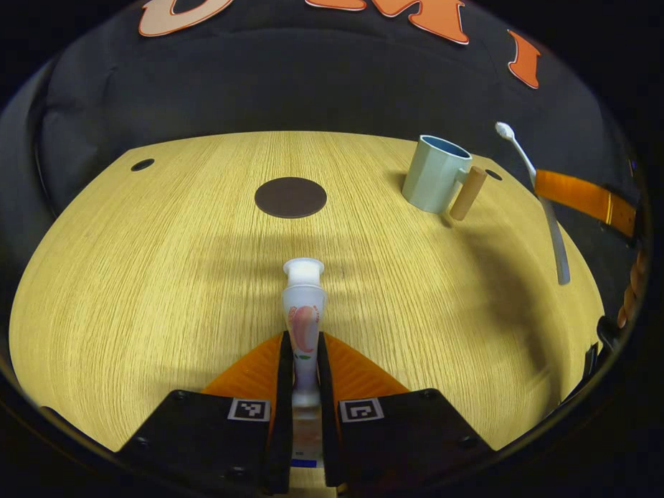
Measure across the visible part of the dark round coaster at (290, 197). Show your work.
True span ≈ 9.4 cm
Opposite edges: (254, 198), (326, 198)
Span in the image = 326 − 254 = 72 px
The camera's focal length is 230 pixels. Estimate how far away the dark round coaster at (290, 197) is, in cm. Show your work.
Depth = focal length × true span ÷ span in the image = 230 × 9.4 ÷ 72 = 30.0 cm
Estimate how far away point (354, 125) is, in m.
0.48
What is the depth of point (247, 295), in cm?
19.4
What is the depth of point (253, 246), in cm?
23.3
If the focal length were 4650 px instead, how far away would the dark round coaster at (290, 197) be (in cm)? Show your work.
Depth = focal length × true span ÷ span in the image = 4650 × 9.4 ÷ 72 = 607.1 cm
